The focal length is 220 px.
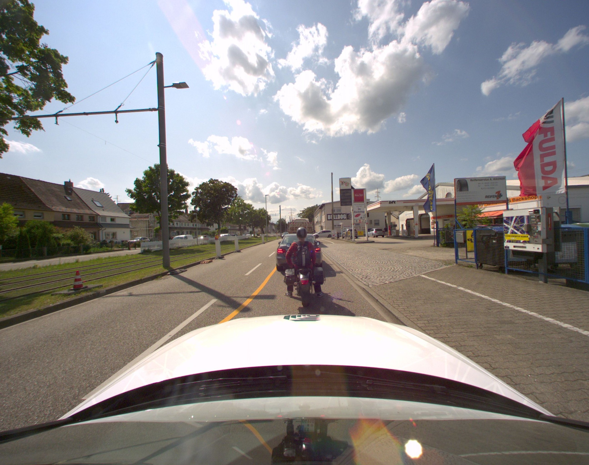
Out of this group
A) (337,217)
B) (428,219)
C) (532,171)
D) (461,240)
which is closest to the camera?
(461,240)

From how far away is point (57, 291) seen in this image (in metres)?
6.62

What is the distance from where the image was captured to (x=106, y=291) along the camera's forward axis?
6.37 meters

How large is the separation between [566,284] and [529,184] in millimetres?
6363

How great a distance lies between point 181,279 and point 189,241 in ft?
80.1

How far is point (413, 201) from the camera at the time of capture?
28.3 metres

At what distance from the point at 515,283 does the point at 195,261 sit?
13.1 m

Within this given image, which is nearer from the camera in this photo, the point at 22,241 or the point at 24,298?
the point at 24,298

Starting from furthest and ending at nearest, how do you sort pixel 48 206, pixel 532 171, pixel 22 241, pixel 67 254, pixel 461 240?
pixel 48 206
pixel 67 254
pixel 22 241
pixel 532 171
pixel 461 240

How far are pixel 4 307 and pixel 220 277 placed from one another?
16.1 ft

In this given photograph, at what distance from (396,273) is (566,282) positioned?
3686 millimetres

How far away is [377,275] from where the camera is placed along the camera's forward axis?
721 cm

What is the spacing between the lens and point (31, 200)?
28.7 metres

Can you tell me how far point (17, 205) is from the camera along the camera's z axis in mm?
26565

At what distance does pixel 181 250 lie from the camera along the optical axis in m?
24.4

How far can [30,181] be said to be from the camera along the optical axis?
101ft

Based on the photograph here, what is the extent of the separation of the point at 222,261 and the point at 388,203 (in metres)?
23.0

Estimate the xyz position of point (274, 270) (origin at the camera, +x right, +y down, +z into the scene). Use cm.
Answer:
(-99, 155, 885)

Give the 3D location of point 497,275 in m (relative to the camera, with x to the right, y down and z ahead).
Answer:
(5.52, 1.20, 6.11)

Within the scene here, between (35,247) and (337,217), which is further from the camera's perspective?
(337,217)

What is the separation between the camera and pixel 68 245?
74.1 ft

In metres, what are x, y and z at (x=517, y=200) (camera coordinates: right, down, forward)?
(22.53, -3.10, 22.71)

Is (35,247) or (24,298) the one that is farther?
(35,247)
